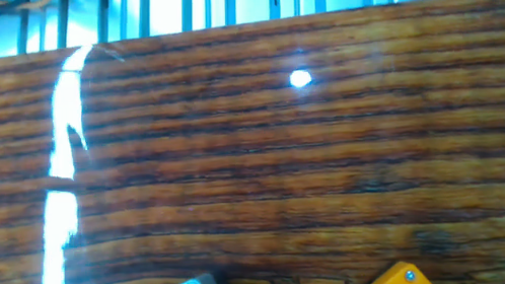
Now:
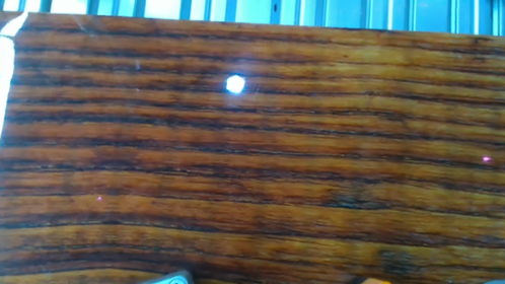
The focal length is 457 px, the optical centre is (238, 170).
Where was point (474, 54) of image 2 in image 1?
[493, 10]
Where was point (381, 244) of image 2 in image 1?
[414, 225]
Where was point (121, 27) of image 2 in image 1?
[130, 50]
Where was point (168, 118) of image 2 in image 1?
[183, 128]
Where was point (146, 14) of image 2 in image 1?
[152, 32]
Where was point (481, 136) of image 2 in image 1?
out of view
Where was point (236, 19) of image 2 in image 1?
[237, 21]
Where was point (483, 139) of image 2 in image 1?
out of view
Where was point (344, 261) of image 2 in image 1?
[375, 247]
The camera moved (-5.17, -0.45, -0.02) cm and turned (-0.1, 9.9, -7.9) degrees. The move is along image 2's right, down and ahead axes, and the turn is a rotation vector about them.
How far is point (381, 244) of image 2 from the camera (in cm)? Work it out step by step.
Same point in image 1: (414, 225)
Lens distortion: small
With the camera's turn undone = (414, 225) rotated by (0.1, -9.9, 7.9) degrees = (320, 239)
Parallax in x = 320 - 381 = -61 px
Pixels from centre = 320 - 238 = 82 px
Depth = (focal length * move right - pixels from centre * move ahead) / parallax = (457 * (-5.17) - 82 * (-0.02)) / (-61) = (-2362.69 - (-1.64)) / (-61) = -2361.05 / (-61) = 38.7 cm
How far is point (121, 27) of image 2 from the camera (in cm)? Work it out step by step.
Same point in image 1: (130, 50)
Lens distortion: small
With the camera's turn undone = (130, 50) rotated by (0.1, -9.9, 7.9) degrees = (61, 22)
Parallax in x = 61 - 121 = -60 px
Pixels from centre = 61 - 238 = -177 px
Depth = (focal length * move right - pixels from centre * move ahead) / parallax = (457 * (-5.17) - (-177) * (-0.02)) / (-60) = (-2362.69 - 3.54) / (-60) = -2366.23 / (-60) = 39.4 cm
